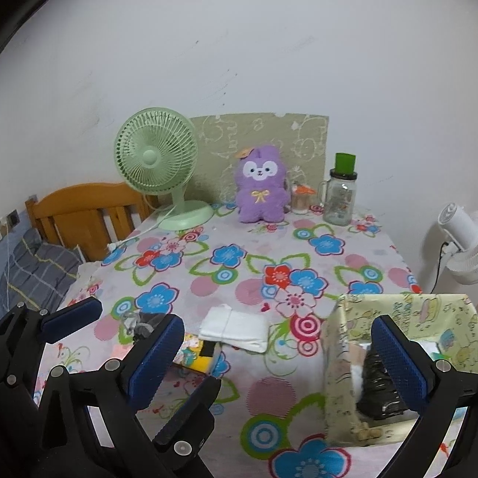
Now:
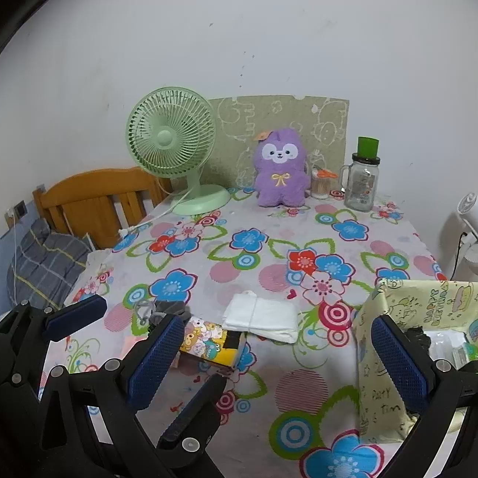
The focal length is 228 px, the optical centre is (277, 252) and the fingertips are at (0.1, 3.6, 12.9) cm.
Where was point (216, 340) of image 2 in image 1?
[193, 348]
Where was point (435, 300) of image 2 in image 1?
[400, 312]
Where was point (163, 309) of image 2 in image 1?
[146, 320]
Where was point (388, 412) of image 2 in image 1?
[341, 417]
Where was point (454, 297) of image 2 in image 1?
[421, 309]
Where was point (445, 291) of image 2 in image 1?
[409, 304]
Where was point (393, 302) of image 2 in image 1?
[357, 315]
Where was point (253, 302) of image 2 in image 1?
[227, 315]
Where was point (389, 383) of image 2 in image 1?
[344, 389]
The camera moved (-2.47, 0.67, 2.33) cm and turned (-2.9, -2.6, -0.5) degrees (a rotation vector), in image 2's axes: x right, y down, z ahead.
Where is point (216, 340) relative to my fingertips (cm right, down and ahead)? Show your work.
In image 1: (193, 348)
Lens distortion: too large to triangulate
Estimated depth ≈ 24.6 cm
Right of the camera ≈ -7.1 cm
Down from the camera ≈ 10.3 cm
From the fingertips = (right, down, depth) - fingertips = (-7.1, 10.3, 24.6) - (0.1, 3.6, 12.9) = (-7.2, 6.7, 11.7) cm
Would closing now pinch that exact spot? no
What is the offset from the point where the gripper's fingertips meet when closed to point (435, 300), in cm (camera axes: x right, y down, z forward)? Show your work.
In image 1: (400, 312)
Lens distortion: too large to triangulate
Estimated depth ≈ 21.3 cm
Right of the camera ≈ 18.4 cm
Down from the camera ≈ 5.6 cm
From the fingertips = (right, down, depth) - fingertips = (18.4, 5.6, 21.3) - (0.1, 3.6, 12.9) = (18.3, 2.0, 8.4) cm
Would closing now pinch that exact spot? no
